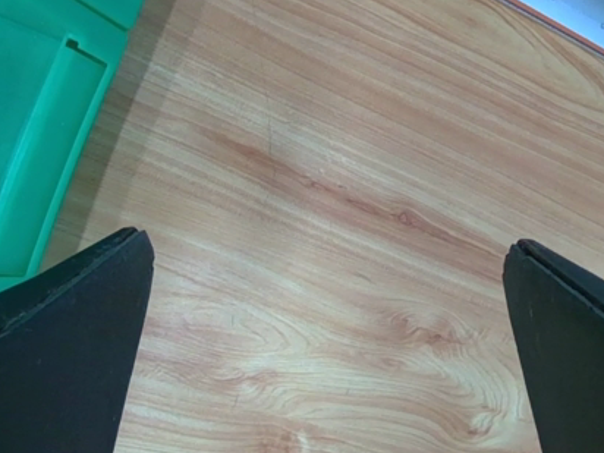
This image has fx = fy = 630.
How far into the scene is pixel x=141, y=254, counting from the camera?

I'd say 0.145 m.

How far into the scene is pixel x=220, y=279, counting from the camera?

I'd say 0.312 m.

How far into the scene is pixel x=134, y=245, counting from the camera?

I'd say 0.140 m.

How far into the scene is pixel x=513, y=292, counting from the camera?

I'd say 0.141 m.

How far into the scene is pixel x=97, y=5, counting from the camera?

I'd say 0.232 m.

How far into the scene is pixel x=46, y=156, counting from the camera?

I'd say 0.244 m.

